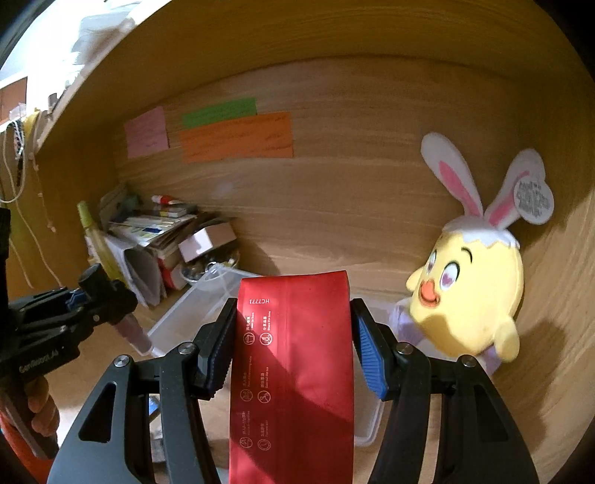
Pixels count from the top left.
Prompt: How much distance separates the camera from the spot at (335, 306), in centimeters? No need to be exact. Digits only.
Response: 10

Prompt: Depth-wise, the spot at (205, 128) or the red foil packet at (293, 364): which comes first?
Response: red foil packet at (293, 364)

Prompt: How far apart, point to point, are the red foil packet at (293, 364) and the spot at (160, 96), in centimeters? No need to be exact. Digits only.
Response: 42

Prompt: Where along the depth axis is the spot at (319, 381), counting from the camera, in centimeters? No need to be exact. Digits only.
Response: 8

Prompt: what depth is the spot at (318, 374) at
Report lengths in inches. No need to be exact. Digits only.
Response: 3

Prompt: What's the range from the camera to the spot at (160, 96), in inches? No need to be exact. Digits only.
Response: 11

